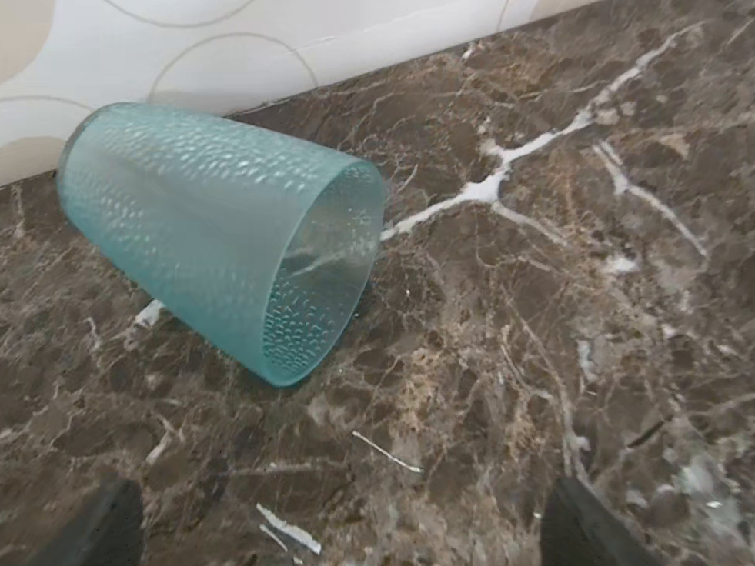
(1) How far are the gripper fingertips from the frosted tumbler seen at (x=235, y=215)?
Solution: 9.0 cm
